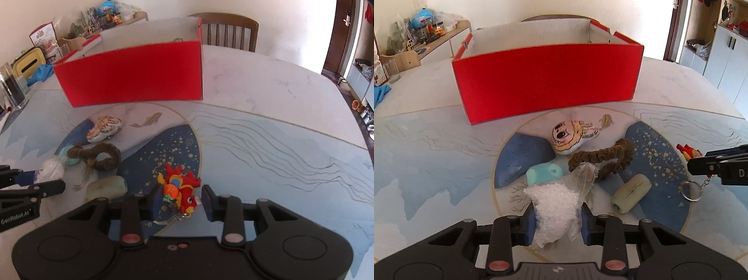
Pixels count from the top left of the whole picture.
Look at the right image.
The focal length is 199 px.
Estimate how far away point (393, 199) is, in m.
0.193
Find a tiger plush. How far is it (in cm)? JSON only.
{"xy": [573, 137], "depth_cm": 22.5}
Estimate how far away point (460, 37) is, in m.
0.843
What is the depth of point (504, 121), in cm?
28.8
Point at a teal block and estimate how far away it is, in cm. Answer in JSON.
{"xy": [545, 173], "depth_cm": 19.7}
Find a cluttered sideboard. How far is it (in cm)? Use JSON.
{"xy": [435, 36], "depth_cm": 71.7}
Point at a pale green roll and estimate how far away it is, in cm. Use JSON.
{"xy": [631, 192], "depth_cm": 18.9}
